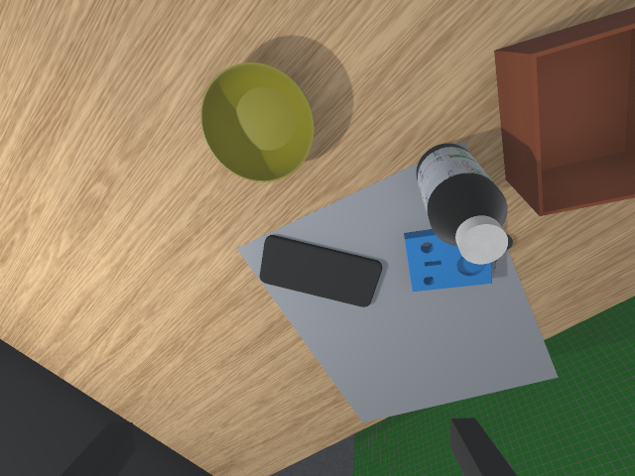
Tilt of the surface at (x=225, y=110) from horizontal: 43 degrees
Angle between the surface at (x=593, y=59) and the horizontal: 0 degrees
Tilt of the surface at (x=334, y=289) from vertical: 90 degrees
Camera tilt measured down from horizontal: 61 degrees
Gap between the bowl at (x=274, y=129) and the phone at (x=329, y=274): 8 cm
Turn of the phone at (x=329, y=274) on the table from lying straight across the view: 11 degrees
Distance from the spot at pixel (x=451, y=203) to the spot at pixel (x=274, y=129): 20 cm
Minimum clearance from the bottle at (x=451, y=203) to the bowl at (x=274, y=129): 11 cm
